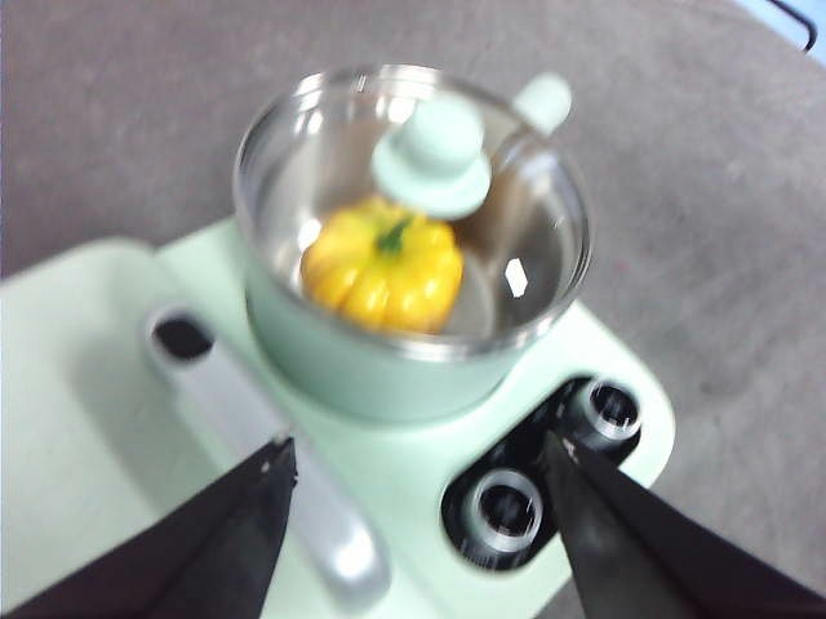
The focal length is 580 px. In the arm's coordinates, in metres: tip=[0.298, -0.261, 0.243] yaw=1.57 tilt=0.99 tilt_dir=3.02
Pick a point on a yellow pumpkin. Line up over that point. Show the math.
Yellow pumpkin: pixel (383, 265)
Going straight down, the gripper lands at: (377, 558)
Error right in the picture ≈ -0.002 m
Error up in the picture ≈ 0.133 m
Picture right, in the arm's axes = (cos(yaw), sin(yaw)) = (cos(1.57), sin(1.57)) = (0.001, 1.000)
Picture up, in the arm's axes = (-sin(yaw), cos(yaw)) = (-1.000, 0.001)
Move = error right × picture right + error up × picture up = -0.002 × (0.001, 1.000) + 0.133 × (-1.000, 0.001) = (-0.133, -0.002) m
New position = tip + move = (0.298, -0.261) + (-0.133, -0.002) = (0.165, -0.263) m
Distance to move = √((-0.133)² + (-0.002)²) = 0.133 m
Lined up before the move (within 0.02 m)? 0.133 ≥ 0.02, so no
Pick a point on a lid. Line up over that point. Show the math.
Lid: pixel (434, 156)
Going straight down, the gripper lands at: (377, 558)
Error right in the picture ≈ 0.009 m
Error up in the picture ≈ 0.129 m
Picture right, in the arm's axes = (cos(yaw), sin(yaw)) = (cos(1.57), sin(1.57)) = (0.001, 1.000)
Picture up, in the arm's axes = (-sin(yaw), cos(yaw)) = (-1.000, 0.001)
Move = error right × picture right + error up × picture up = 0.009 × (0.001, 1.000) + 0.129 × (-1.000, 0.001) = (-0.129, 0.009) m
New position = tip + move = (0.298, -0.261) + (-0.129, 0.009) = (0.169, -0.252) m
Distance to move = √((-0.129)² + 0.009²) = 0.129 m
Lined up before the move (within 0.02 m)? 0.129 ≥ 0.02, so no
